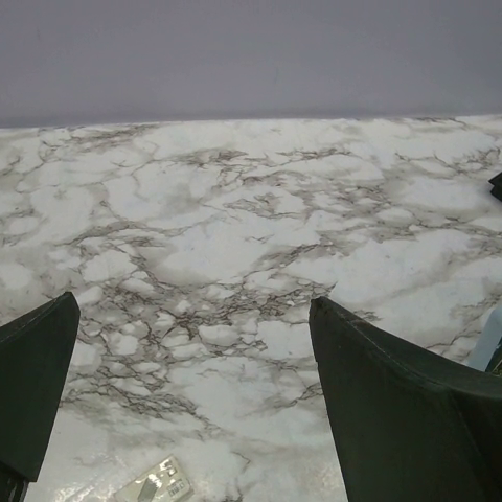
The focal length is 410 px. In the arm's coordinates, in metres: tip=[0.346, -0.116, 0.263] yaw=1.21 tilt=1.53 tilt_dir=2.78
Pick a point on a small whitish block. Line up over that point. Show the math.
Small whitish block: at (163, 483)
Going straight down, the gripper lands at: (201, 456)
Offset right in the image ≈ -0.030 m
Offset up in the image ≈ -0.021 m
Image right, in the arm's axes = (cos(yaw), sin(yaw)) = (cos(1.21), sin(1.21)) = (0.353, 0.936)
Image up, in the arm's axes = (-sin(yaw), cos(yaw)) = (-0.936, 0.353)
Move = offset right × image right + offset up × image up = -0.030 × (0.353, 0.936) + (-0.021) × (-0.936, 0.353) = (0.009, -0.035) m
Goal = tip + move = (0.346, -0.116) + (0.009, -0.035) = (0.355, -0.151) m
Length of the move = √(0.009² + (-0.035)²) = 0.036 m
Lined up already (within 0.02 m)? 0.036 ≥ 0.02, so no
